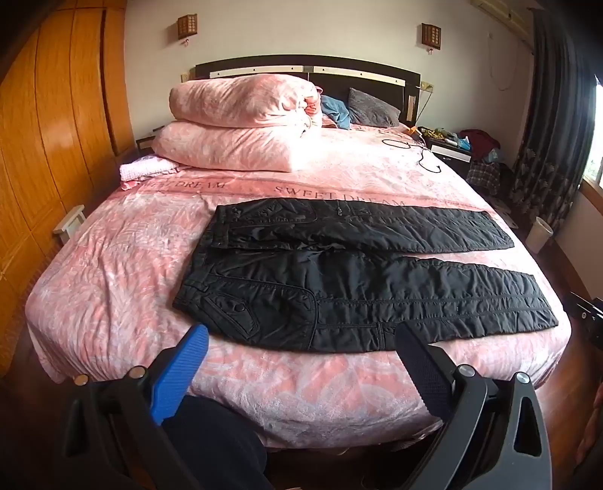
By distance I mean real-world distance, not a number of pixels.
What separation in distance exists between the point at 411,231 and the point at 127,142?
2.617m

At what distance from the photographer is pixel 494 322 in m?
0.341

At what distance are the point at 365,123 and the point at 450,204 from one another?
1.065 metres

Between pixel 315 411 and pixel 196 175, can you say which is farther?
pixel 196 175

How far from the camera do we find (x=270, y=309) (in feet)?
1.239

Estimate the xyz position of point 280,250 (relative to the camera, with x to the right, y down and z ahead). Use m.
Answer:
(-0.042, -0.013, 0.477)

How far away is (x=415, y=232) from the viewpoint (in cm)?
53.9

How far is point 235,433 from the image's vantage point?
24.0cm

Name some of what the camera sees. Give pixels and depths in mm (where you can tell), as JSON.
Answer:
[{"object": "pink bed", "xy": [124, 241], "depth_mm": 500}, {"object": "black cable", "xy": [421, 154]}]

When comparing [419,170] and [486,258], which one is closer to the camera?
[486,258]

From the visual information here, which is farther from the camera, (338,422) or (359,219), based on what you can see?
(359,219)

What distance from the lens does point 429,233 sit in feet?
1.769

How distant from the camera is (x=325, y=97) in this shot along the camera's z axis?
142.8 centimetres

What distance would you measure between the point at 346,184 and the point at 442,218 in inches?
13.40

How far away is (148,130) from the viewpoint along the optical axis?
1751 millimetres

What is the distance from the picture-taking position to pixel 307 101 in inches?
33.77

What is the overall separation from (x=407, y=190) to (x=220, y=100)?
774mm

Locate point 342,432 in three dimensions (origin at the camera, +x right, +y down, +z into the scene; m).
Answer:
(0.066, 0.286, 0.291)
